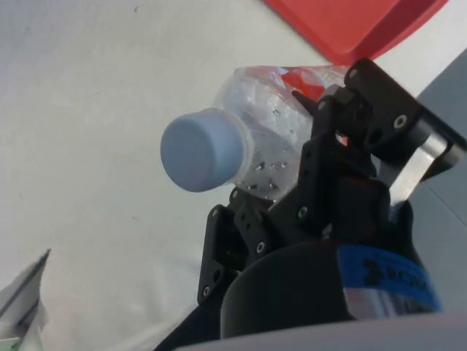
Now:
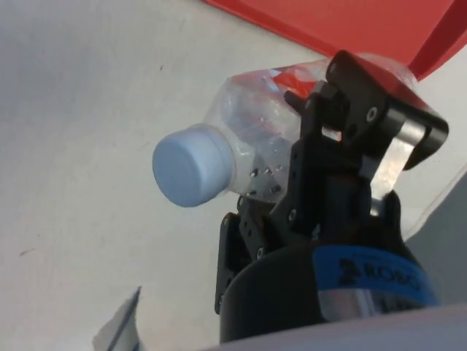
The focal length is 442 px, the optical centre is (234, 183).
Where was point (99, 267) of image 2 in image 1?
[10, 227]
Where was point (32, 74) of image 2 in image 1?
out of view
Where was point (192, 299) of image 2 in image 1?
[101, 263]
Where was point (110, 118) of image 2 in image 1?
[64, 60]
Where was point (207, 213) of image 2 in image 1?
[140, 175]
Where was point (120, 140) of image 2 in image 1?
[69, 86]
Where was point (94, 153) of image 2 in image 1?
[35, 98]
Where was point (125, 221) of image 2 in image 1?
[51, 179]
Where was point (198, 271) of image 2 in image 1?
[115, 235]
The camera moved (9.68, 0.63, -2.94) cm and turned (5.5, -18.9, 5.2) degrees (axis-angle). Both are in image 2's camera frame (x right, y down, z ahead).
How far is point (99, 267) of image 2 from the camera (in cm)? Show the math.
Same point in image 1: (10, 227)
Lens distortion: small
Without the rotation = (10, 227) rotated by (-5.5, 18.9, -5.2) degrees = (176, 276)
Parallax in x = 176 - 99 = 77 px
Pixels from centre = 176 - 234 = -58 px
Depth = (focal length * move right - pixels from centre * move ahead) / parallax = (442 * 9.68 - (-58) * (-2.94)) / 77 = (4278.56 - 170.52) / 77 = 4108.04 / 77 = 53.4 cm
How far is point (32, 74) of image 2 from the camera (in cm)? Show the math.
Same point in image 1: out of view, so can't triangulate
Depth ≈ 36.2 cm
